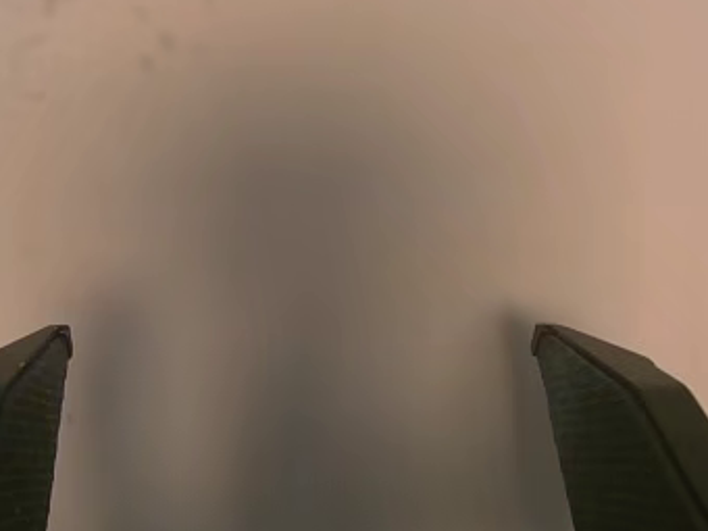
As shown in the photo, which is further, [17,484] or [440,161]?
[440,161]

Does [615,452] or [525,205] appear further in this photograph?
[525,205]

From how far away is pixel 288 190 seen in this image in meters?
0.169

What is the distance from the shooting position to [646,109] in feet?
0.501

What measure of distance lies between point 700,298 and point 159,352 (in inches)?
4.06

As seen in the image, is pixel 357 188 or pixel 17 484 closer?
pixel 17 484

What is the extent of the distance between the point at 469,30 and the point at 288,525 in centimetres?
10.2

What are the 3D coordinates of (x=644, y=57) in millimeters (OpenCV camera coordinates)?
(50, -36, 154)

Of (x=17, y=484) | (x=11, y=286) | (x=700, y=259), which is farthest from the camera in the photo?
(x=11, y=286)

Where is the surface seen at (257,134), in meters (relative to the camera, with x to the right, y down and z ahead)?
(-0.021, -0.027, 0.172)

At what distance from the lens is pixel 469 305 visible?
156 mm

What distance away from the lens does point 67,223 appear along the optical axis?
0.182 m

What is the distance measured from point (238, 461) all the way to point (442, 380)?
1.75 inches

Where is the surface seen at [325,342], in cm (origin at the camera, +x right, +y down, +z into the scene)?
(-0.6, 1.5, 16.2)

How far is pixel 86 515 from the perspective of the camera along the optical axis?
0.171 m

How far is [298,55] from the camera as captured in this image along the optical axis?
0.564 feet

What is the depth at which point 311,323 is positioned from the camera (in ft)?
0.536

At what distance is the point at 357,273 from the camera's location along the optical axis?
162 mm

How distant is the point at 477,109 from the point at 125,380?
0.091 meters

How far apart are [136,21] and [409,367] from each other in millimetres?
99

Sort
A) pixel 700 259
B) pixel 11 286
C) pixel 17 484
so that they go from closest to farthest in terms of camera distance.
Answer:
pixel 17 484
pixel 700 259
pixel 11 286

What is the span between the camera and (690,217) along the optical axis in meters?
0.149

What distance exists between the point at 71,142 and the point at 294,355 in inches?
2.91
